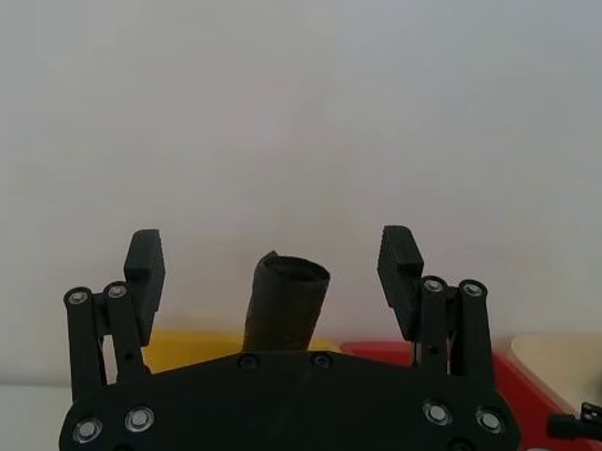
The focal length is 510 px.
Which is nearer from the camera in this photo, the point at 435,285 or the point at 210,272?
the point at 435,285

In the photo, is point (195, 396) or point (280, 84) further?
point (280, 84)

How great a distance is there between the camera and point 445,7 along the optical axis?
422mm

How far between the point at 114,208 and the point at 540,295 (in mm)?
457

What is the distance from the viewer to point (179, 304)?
484 mm

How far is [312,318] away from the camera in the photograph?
0.361 meters

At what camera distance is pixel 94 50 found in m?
0.374

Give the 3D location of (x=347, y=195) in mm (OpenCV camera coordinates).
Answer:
(42, -29, 478)

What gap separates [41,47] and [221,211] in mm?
199

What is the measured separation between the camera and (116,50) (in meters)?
0.377

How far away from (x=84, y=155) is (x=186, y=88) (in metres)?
0.103

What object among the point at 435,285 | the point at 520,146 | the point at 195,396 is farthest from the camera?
the point at 520,146

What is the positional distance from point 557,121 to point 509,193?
79 mm

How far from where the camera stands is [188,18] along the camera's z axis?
380 millimetres

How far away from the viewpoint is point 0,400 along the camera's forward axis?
0.427 meters

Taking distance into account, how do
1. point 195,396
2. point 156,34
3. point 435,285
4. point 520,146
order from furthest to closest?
point 520,146 → point 156,34 → point 435,285 → point 195,396

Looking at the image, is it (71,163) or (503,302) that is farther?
(503,302)

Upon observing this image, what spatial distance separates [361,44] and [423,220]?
0.183 meters

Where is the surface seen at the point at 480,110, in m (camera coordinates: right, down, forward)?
(0.160, -0.104, 0.466)

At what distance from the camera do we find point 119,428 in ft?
0.335

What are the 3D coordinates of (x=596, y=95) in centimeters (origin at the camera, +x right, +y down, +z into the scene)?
(27.2, -12.1, 48.7)

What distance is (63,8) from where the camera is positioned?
0.358 metres

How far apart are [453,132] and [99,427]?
16.86 inches
